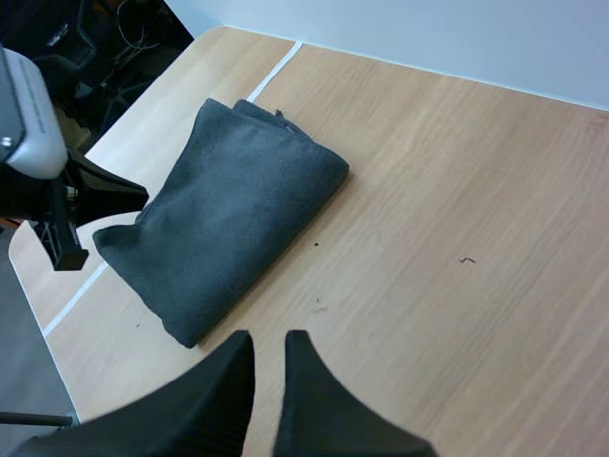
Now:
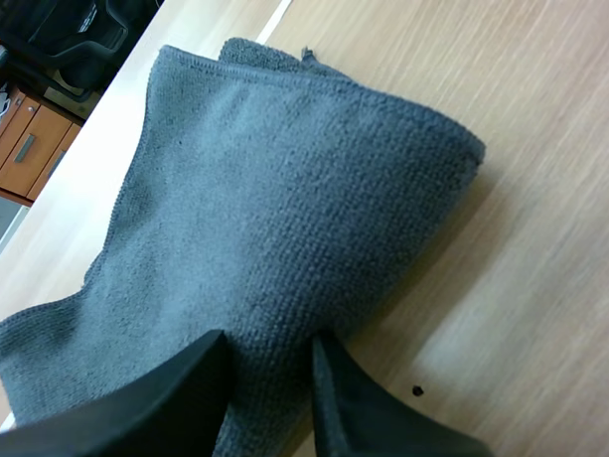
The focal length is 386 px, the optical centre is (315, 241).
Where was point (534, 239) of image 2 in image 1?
[360, 193]
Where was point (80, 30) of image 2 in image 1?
[49, 43]
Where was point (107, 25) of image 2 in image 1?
[75, 44]
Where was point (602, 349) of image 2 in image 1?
[373, 223]
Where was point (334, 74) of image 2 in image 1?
[291, 125]
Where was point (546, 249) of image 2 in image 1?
[363, 196]
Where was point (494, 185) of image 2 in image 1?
[350, 175]
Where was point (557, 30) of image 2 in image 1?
[378, 121]
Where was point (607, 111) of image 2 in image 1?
[387, 152]
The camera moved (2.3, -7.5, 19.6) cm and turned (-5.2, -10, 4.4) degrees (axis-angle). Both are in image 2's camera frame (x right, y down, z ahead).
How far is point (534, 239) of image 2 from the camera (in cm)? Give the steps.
In image 1: (360, 193)
Lens distortion: small
With the camera's turn undone = (360, 193) rotated by (5.2, 10, -4.4) degrees = (426, 148)
Shift in x = 426 - 534 = -108 px
Pixels from centre = 426 - 315 = 111 px
Depth = (focal length × move right - pixels from centre × move ahead) / shift = (386 × 2.3 - 111 × 19.6) / (-108) = (887.8 - 2175.6) / (-108) = -1287.8 / (-108) = 11.9 cm
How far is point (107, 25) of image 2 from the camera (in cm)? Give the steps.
In image 1: (75, 44)
Lens distortion: small
With the camera's turn undone = (75, 44) rotated by (5.2, 10, -4.4) degrees = (137, 34)
Shift in x = 137 - 107 = 30 px
Pixels from centre = 137 - 315 = -178 px
Depth = (focal length × move right - pixels from centre × move ahead) / shift = (386 × 2.3 - (-178) × 19.6) / 30 = (887.8 - (-3488.8)) / 30 = 4376.6 / 30 = 145.9 cm
